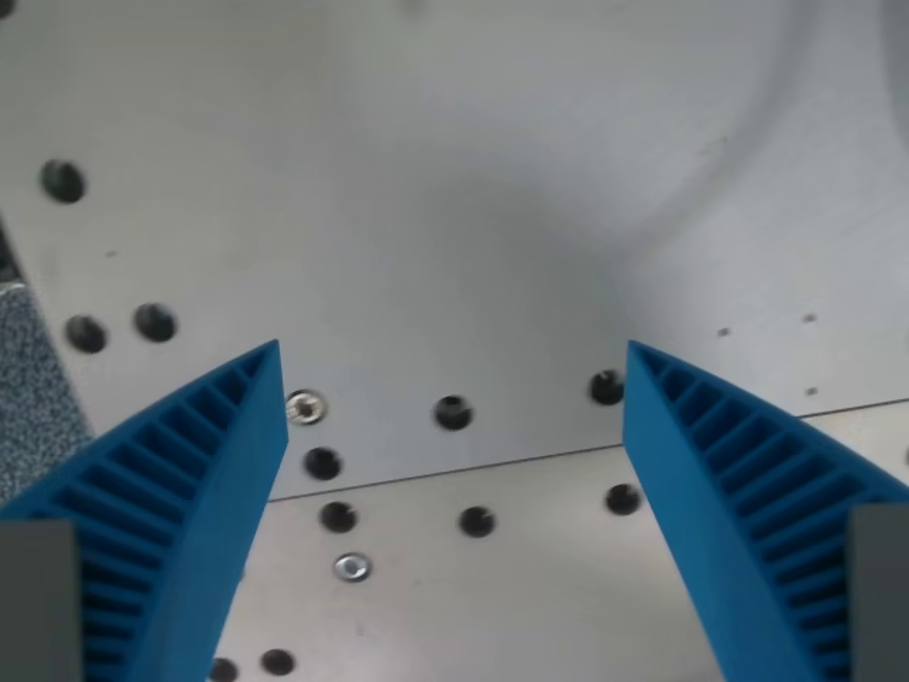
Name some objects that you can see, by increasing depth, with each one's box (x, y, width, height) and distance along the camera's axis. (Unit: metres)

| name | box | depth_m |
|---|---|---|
| silver metal screw | [285, 389, 42, 36] | 0.387 |
| silver metal screw | [334, 553, 38, 30] | 0.425 |

